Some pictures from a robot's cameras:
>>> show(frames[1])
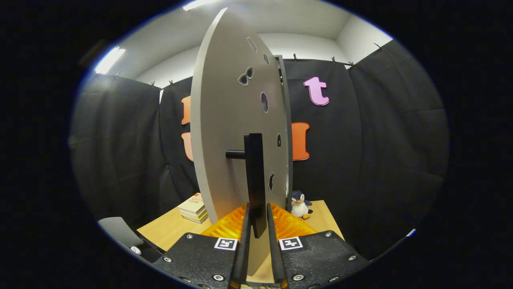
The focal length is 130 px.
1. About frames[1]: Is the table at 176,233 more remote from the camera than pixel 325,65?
No.
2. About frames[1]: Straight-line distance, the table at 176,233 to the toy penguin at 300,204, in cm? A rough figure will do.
Roughly 72 cm.
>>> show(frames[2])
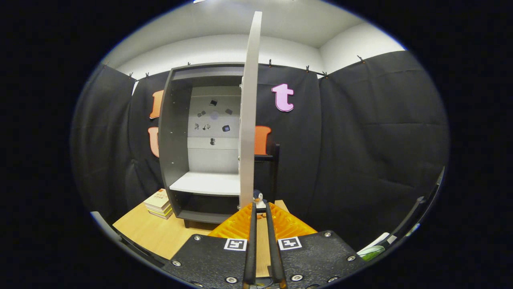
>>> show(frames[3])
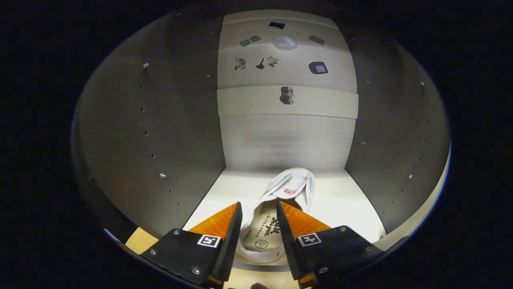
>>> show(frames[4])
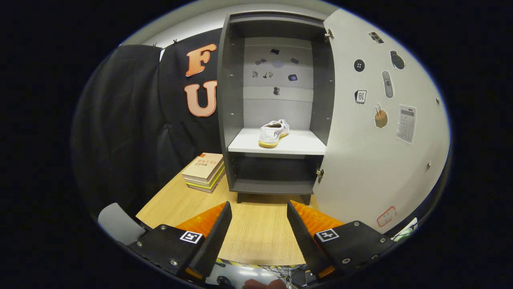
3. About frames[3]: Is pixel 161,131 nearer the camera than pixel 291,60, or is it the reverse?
Pixel 161,131.
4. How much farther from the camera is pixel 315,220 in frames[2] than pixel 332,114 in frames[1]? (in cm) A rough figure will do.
25 cm.
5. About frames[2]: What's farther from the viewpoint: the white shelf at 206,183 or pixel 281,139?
Pixel 281,139.
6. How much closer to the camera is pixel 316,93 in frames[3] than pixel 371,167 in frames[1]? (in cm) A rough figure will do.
53 cm.
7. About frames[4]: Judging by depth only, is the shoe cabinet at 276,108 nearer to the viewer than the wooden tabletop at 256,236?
No.
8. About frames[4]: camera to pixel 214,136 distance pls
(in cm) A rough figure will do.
Roughly 84 cm.
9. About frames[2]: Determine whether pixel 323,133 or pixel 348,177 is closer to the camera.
Pixel 348,177.
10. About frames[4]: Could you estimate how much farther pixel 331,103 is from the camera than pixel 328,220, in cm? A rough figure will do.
Roughly 29 cm.
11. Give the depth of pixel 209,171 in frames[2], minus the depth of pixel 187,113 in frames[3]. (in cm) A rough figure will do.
57 cm.
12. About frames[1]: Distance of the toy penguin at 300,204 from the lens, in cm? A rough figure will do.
Roughly 62 cm.
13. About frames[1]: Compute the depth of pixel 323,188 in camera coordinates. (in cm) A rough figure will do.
Roughly 91 cm.
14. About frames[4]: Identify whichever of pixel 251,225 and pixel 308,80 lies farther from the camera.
Pixel 308,80.
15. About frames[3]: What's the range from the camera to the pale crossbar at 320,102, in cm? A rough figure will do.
Roughly 26 cm.
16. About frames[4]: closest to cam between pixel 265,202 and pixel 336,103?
Pixel 336,103.
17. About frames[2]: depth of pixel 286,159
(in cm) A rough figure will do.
Roughly 106 cm.
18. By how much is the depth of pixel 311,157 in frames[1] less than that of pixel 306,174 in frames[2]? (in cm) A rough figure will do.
17 cm.
